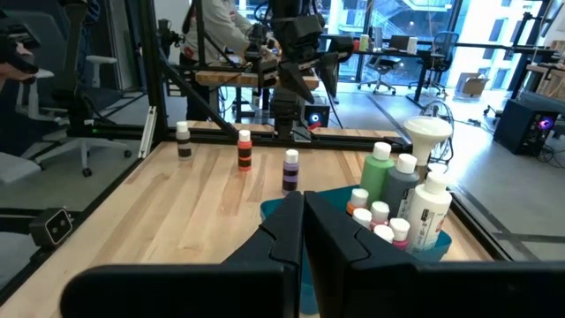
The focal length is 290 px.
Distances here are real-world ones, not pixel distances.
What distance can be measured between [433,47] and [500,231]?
3.016 m

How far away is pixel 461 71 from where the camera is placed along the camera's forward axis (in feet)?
14.334

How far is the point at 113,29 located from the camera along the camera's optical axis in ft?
10.734

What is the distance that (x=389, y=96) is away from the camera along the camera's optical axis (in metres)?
4.464

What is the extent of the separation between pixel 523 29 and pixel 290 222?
4050 millimetres

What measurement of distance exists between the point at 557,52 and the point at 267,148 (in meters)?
3.543

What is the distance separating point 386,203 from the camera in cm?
47.0

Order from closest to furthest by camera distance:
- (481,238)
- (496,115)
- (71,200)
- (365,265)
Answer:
(365,265) → (481,238) → (71,200) → (496,115)

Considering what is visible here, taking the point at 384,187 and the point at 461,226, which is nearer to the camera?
the point at 384,187

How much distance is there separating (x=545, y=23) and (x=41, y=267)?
437.1cm

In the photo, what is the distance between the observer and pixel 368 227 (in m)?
0.421

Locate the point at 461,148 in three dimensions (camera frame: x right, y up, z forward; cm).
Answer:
(181.4, 9.3, 286.1)

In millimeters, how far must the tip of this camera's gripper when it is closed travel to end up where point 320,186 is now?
564

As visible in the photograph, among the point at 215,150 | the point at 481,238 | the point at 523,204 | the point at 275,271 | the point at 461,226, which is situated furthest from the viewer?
the point at 523,204

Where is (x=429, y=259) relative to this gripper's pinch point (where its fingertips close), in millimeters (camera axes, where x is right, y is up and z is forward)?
(202, -126, 298)

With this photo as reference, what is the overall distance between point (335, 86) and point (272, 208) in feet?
0.818

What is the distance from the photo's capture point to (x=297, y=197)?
0.097 m

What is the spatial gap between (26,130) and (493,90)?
573.7cm

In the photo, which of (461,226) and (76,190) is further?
(76,190)

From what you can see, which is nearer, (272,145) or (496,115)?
(272,145)

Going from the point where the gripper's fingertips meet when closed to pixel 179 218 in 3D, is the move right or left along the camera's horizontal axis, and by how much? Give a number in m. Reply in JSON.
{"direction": "left", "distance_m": 0.200}

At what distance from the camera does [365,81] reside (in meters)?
4.552

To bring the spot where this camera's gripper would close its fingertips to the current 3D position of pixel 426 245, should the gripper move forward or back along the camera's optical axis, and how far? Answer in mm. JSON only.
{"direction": "forward", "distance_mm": 298}

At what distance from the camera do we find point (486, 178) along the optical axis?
2317 mm

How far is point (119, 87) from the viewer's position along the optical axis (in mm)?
3515

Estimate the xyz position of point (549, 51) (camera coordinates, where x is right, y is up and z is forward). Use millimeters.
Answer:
(2724, 1076, 2881)

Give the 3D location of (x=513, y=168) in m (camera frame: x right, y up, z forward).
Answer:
(2.055, -0.090, 2.507)
